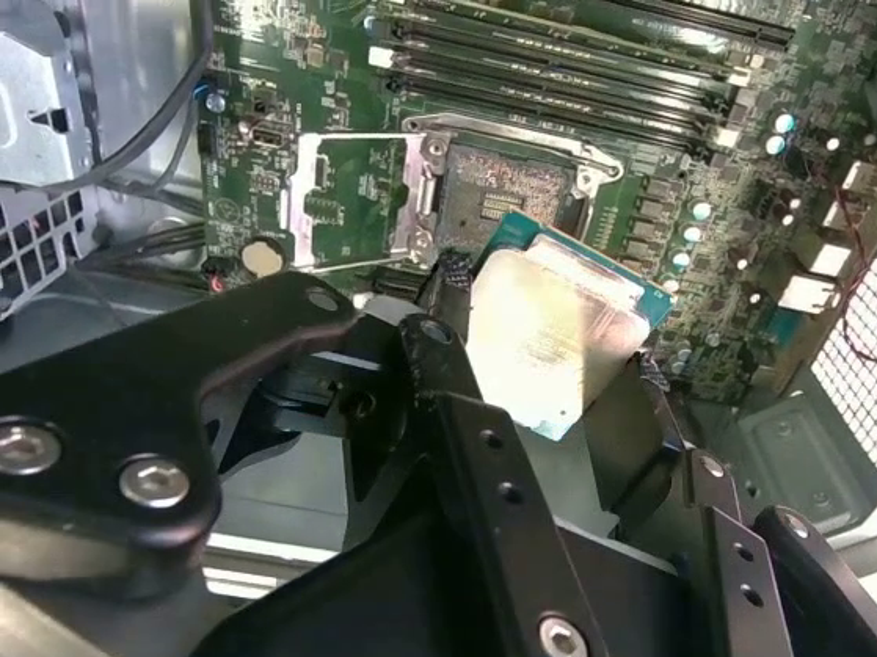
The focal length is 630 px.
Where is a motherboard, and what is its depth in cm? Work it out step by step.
Position in the image: (374, 132)
Endpoints: (207, 201), (832, 201)
Span in the image = 832 - 207 = 625 px
Real span ≈ 29.6 cm
Distance from the camera = focal length × real span / span in the image = 630 × 29.6 / 625 = 29.8 cm
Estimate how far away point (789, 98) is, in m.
0.268
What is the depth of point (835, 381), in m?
0.286
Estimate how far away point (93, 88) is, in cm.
28.6
